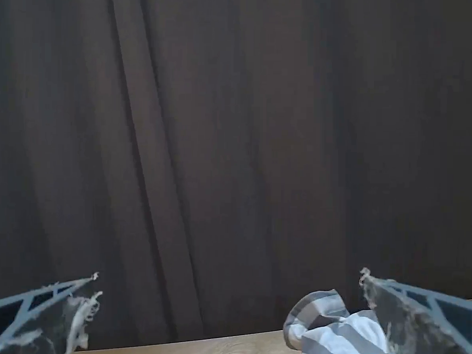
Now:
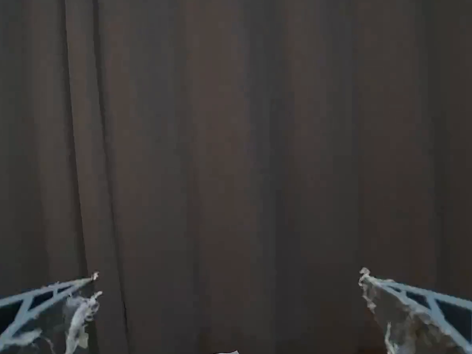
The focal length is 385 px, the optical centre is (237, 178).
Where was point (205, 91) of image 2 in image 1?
[259, 39]
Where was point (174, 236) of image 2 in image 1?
[239, 192]
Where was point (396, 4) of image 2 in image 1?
out of view
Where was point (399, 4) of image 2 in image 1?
out of view
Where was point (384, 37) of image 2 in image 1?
out of view
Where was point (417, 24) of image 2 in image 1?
out of view
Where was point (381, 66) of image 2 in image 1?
out of view
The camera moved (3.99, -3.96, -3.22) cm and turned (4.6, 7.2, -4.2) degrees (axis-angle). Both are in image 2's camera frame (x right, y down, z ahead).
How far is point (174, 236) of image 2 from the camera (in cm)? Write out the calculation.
Match in image 1: (239, 192)
Lens distortion: small
With the camera's turn undone = (239, 192) rotated by (-4.6, -7.2, 4.2) degrees = (188, 222)
Disparity in x = 188 - 174 = 14 px
Pixels from centre = 188 - 237 = -49 px
Depth = (focal length × move right - pixels from centre × move ahead) / disparity = (385 × 3.99 - (-49) × (-3.22)) / 14 = (1536.15 - 157.78) / 14 = 1378.37 / 14 = 98.5 cm
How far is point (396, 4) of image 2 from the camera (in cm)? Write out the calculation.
Match in image 1: out of view, so can't triangulate
Estimated depth ≈ 100.6 cm
